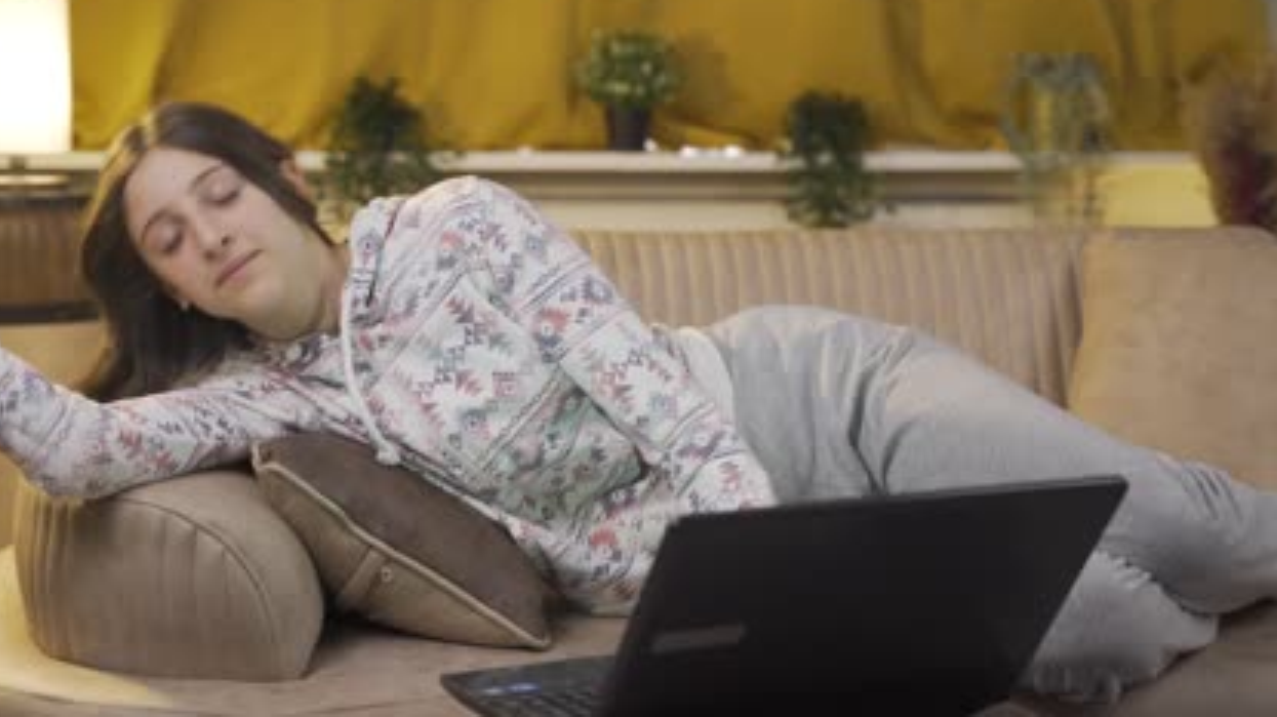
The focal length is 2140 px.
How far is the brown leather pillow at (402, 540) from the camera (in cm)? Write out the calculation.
Edge pixels: (252, 469), (552, 640)
True size ≈ 33.2 cm
Size in the image = √((552 − 252)² + (640 − 469)²) = 345 px
Depth = focal length × true size ÷ size in the image = 2140 × 33.2 ÷ 345 = 205.9 cm
